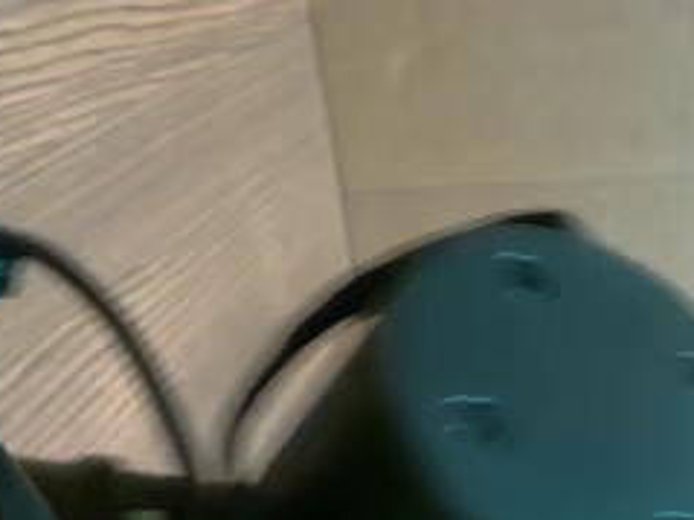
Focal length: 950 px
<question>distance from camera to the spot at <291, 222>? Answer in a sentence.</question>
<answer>Its depth is about 76.5cm.</answer>
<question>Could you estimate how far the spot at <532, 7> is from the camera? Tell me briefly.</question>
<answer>74.9cm or so.</answer>
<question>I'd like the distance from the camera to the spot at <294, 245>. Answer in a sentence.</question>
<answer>It's roughly 77.0cm from the lens.</answer>
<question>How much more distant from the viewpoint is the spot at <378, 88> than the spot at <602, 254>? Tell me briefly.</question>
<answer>Close to 66.8cm.</answer>
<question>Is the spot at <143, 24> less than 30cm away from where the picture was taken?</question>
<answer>no</answer>
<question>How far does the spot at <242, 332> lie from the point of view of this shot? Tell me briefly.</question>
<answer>Depth: 68.9cm.</answer>
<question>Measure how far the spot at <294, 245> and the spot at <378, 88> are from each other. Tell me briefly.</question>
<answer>About 15.3cm.</answer>
